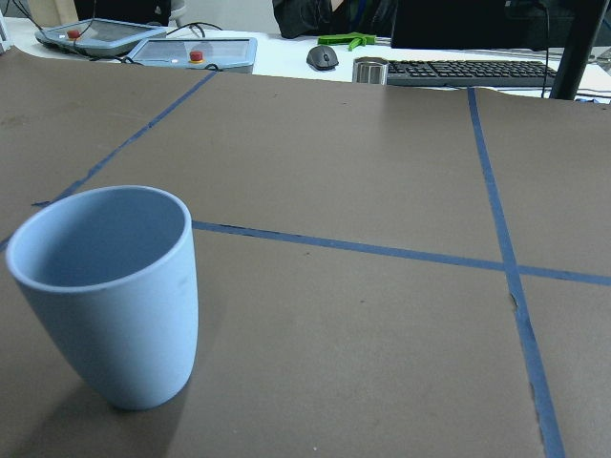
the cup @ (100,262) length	0.12 m
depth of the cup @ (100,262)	0.24 m
